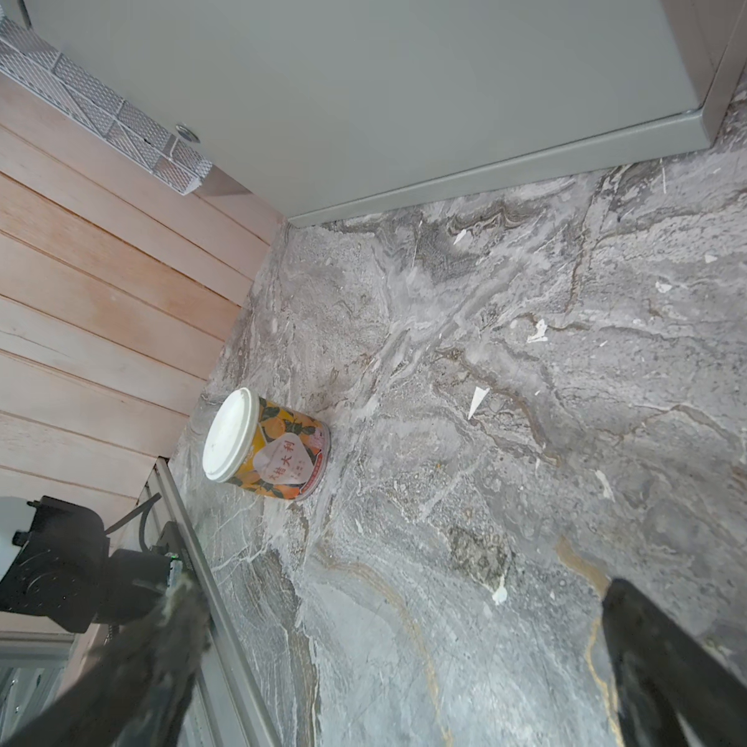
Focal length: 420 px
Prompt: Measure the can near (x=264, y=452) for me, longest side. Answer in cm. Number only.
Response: 8.9

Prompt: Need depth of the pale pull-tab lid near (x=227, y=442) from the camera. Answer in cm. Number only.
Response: 29.3

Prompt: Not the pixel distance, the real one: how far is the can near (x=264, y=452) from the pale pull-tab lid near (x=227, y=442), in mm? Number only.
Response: 27

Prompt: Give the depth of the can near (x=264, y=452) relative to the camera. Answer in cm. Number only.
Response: 29.4

